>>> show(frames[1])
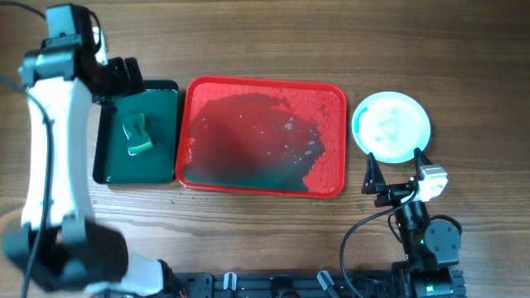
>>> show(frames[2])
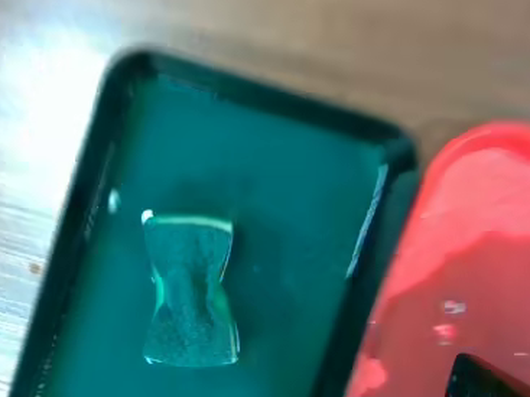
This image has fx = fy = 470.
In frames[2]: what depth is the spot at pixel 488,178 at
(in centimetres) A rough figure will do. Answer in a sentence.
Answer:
The camera is separated from the spot at pixel 488,178 by 31 centimetres.
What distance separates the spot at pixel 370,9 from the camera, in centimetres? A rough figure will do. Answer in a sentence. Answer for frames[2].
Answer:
The spot at pixel 370,9 lies at roughly 31 centimetres from the camera.
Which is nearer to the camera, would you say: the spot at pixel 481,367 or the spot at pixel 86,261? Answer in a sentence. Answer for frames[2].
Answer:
Of the spot at pixel 481,367 and the spot at pixel 86,261, the one in front from the camera's view is the spot at pixel 481,367.
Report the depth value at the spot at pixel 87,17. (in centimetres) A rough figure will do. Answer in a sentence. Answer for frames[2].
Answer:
Relative to the camera, the spot at pixel 87,17 sits at a depth of 30 centimetres.
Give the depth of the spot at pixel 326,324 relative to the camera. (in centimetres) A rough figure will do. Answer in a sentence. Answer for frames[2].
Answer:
The spot at pixel 326,324 is at a depth of 30 centimetres.
